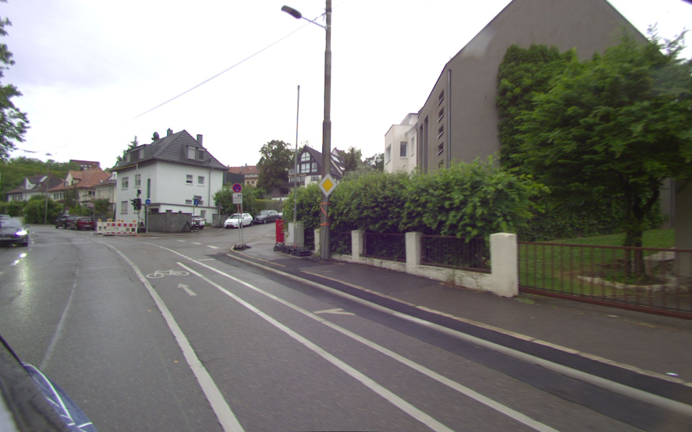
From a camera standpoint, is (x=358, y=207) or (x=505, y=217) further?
(x=358, y=207)

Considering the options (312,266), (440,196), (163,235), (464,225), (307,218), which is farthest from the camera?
(163,235)

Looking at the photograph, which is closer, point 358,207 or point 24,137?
point 358,207

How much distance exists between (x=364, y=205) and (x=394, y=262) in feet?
6.70

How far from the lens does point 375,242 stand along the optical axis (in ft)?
36.6

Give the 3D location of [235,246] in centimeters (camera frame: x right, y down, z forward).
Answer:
(-541, 160, 1857)

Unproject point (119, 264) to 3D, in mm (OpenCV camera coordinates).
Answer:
(-7217, 1579, 11749)

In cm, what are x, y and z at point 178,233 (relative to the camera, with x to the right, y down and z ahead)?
(-1431, 163, 3172)

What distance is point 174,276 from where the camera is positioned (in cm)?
929

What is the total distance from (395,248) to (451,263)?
1.86 m

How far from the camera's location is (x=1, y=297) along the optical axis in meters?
7.04

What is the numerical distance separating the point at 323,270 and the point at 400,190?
9.82 feet

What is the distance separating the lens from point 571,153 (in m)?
8.43

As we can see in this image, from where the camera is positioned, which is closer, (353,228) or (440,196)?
(440,196)

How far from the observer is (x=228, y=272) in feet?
33.0

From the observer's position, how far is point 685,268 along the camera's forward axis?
930 centimetres

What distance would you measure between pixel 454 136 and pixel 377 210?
837 cm

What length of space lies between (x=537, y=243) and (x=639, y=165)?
392 centimetres

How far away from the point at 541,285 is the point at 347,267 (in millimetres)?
5032

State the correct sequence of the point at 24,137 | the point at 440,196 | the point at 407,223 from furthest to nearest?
the point at 24,137 → the point at 407,223 → the point at 440,196

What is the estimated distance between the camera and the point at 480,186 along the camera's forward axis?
7.84 meters

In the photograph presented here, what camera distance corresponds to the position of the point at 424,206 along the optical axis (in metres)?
8.80

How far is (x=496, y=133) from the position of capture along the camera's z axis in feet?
53.6
